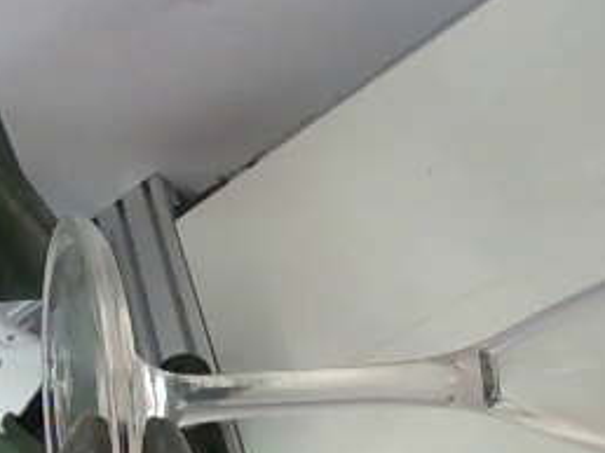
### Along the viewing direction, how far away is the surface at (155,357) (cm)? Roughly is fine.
69 centimeters.

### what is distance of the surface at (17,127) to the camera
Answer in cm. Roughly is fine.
75 centimeters.

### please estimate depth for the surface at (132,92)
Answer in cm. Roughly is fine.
77 centimeters.

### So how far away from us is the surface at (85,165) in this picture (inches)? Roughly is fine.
31 inches.

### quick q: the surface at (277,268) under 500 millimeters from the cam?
No.

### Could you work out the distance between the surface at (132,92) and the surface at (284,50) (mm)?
130 millimeters.

